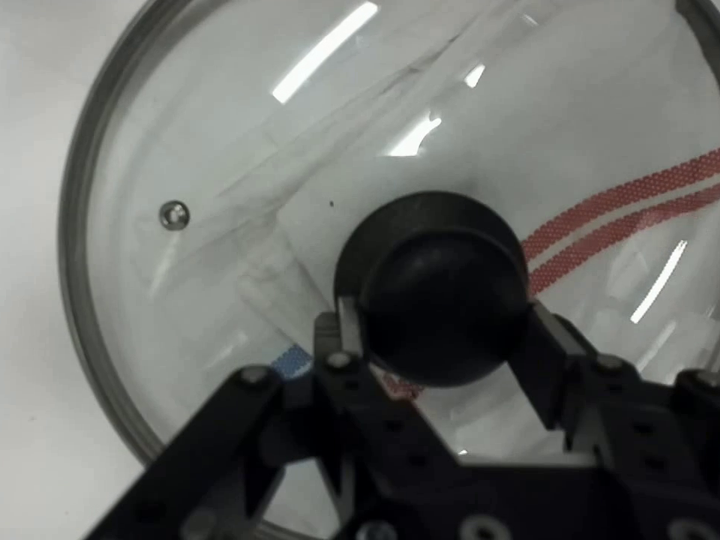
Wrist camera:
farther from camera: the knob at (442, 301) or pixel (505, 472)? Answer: The knob at (442, 301)
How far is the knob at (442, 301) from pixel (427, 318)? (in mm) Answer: Approx. 6 mm
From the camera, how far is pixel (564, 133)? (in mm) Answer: Approx. 213 mm
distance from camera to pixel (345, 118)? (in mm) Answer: Approx. 209 mm
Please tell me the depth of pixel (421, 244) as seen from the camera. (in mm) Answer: Approx. 157 mm
